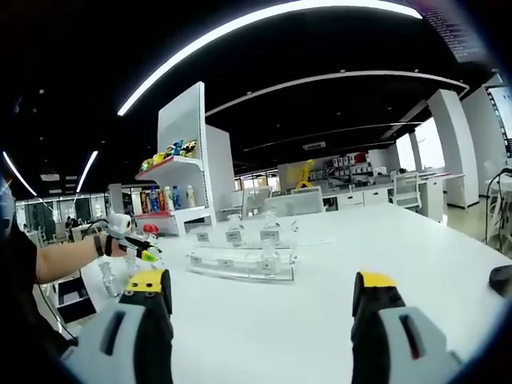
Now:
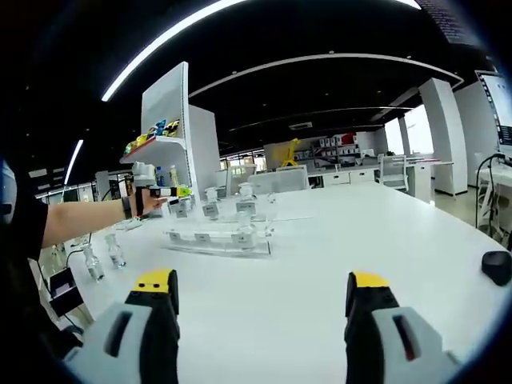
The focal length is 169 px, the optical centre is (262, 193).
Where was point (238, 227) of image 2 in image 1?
[262, 254]
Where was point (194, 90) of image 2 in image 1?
[210, 109]
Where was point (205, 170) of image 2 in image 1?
[220, 190]
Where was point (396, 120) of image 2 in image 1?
[407, 135]
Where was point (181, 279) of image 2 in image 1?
[205, 303]
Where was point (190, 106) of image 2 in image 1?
[206, 127]
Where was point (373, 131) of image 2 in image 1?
[384, 148]
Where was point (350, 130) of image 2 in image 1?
[362, 148]
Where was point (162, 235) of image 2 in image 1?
[182, 258]
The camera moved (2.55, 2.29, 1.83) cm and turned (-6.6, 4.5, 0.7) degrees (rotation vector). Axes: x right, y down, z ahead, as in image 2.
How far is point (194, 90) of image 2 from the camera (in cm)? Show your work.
Match in image 1: (210, 109)
Lens distortion: too large to triangulate
Depth: about 271.7 cm
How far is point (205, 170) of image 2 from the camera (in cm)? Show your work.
Match in image 1: (220, 190)
Lens distortion: small
Without the rotation = (220, 190) rotated by (6.6, -4.5, -0.7) degrees = (205, 171)
Shift in y = 171 - 170 = 1 px, too small to triangulate
Depth: about 329.2 cm
